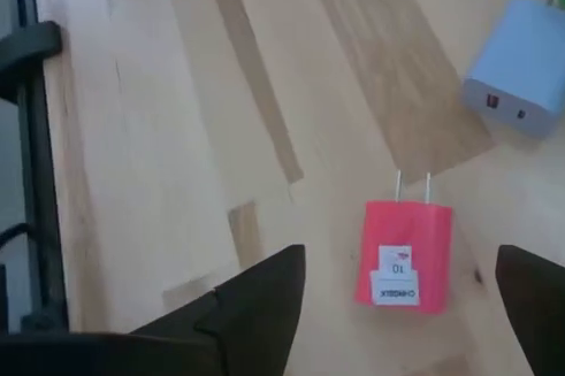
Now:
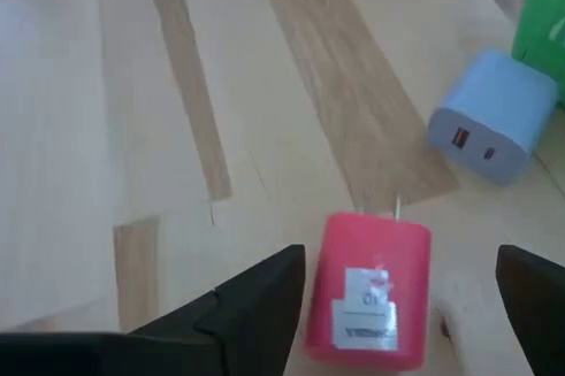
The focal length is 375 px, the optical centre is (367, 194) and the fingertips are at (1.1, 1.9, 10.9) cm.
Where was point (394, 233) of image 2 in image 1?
[417, 215]
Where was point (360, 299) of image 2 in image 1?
[391, 269]
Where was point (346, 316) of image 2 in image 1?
[381, 282]
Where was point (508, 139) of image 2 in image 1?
[534, 104]
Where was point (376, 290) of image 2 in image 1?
[403, 261]
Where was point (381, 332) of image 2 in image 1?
[407, 293]
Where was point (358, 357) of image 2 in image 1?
[392, 309]
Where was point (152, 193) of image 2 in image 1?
[247, 182]
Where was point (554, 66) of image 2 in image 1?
out of view
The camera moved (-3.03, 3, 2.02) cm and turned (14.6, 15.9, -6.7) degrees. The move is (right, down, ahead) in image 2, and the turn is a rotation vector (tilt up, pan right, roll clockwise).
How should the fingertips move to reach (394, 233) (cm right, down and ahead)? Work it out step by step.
Same point in image 1: (417, 215)
Lens distortion: small
Without the rotation = (417, 215) rotated by (-14.6, -15.9, 6.7) degrees = (303, 315)
Disparity in x = 303 - 394 = -91 px
Pixels from centre = 303 - 367 = -64 px
Depth = (focal length · move right - pixels from centre · move ahead) / disparity = (375 · (-3.03) - (-64) · 2.02) / (-91) = (-1136.25 - (-129.28)) / (-91) = -1006.97 / (-91) = 11.1 cm
Right of the camera = (x - centre x) · depth / focal length = (394 - 367) · 11.1 / 375 = 0.8 cm
Down from the camera = (y - centre y) · depth / focal length = (233 - 194) · 11.1 / 375 = 1.2 cm
From the fingertips = (right, down, depth) - fingertips = (0.8, 1.2, 11.1) - (1.1, 1.9, 10.9) = (-0.3, -0.7, 0.2) cm
Between the fingers? yes
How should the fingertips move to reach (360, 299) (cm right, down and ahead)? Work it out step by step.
Same point in image 1: (391, 269)
Lens distortion: small
Without the rotation = (391, 269) rotated by (-14.6, -15.9, 6.7) degrees = (266, 376)
Disparity in x = 266 - 360 = -94 px
Pixels from centre = 266 - 367 = -101 px
Depth = (focal length · move right - pixels from centre · move ahead) / disparity = (375 · (-3.03) - (-101) · 2.02) / (-94) = (-1136.25 - (-204.02)) / (-94) = -932.23 / (-94) = 9.9 cm
Right of the camera = (x - centre x) · depth / focal length = (360 - 367) · 9.9 / 375 = -0.2 cm
Down from the camera = (y - centre y) · depth / focal length = (299 - 194) · 9.9 / 375 = 2.8 cm
From the fingertips = (right, down, depth) - fingertips = (-0.2, 2.8, 9.9) - (1.1, 1.9, 10.9) = (-1.3, 0.9, -1.0) cm
Between the fingers? yes
